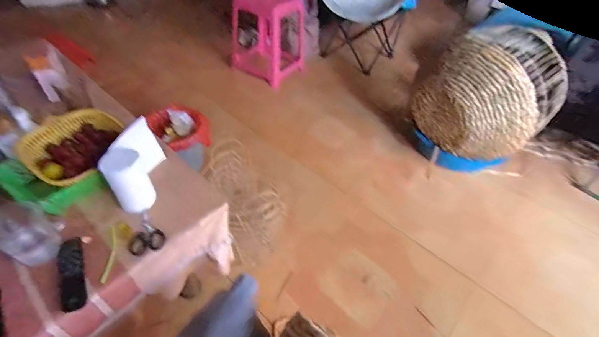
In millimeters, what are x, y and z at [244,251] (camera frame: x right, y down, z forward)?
(-187, 281, 1017)

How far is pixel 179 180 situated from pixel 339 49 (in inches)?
68.09

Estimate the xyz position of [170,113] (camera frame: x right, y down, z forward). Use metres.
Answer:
(-0.539, -0.230, 1.248)

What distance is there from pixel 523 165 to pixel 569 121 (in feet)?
1.520

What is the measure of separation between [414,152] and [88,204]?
1.307 m

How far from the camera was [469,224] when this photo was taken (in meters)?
1.105

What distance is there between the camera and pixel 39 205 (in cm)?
56.0

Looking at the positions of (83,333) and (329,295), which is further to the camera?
(329,295)

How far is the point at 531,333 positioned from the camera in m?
0.894

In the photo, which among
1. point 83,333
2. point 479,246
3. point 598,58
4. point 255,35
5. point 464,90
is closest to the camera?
point 83,333

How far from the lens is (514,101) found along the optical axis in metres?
1.063

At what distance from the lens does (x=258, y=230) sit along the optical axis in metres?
0.886

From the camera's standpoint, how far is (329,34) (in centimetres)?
220.1

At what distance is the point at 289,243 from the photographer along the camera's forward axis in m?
1.150

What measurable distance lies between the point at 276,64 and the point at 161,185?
1183 mm

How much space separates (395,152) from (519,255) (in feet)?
2.397

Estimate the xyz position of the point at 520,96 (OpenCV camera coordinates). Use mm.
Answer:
(779, -254, 1052)

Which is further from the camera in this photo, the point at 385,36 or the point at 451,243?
the point at 385,36

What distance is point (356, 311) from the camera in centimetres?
96.2

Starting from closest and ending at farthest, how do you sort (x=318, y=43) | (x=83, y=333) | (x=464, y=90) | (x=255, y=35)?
(x=83, y=333), (x=464, y=90), (x=255, y=35), (x=318, y=43)

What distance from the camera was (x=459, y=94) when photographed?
45.34 inches

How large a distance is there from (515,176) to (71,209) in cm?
178.2
